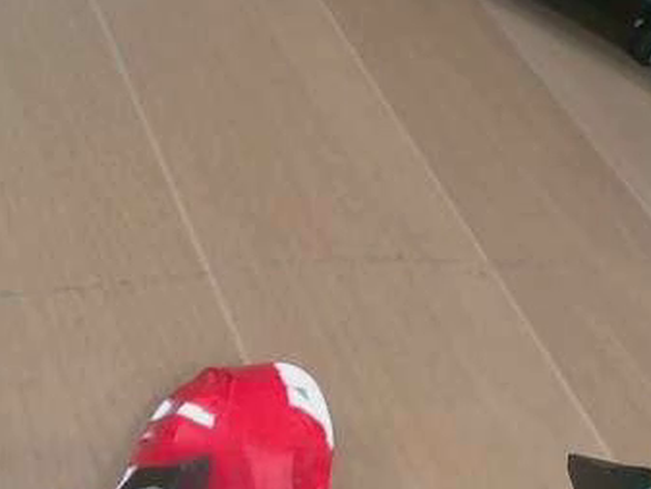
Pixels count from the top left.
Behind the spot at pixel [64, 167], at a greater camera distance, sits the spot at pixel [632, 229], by 10.9 cm.
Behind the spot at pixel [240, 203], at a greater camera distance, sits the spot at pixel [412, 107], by 9.4 cm.
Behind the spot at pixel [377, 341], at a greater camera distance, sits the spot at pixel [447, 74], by 15.5 cm.
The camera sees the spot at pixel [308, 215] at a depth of 35.5 cm.
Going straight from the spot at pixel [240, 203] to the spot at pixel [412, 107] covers 14.2 cm.
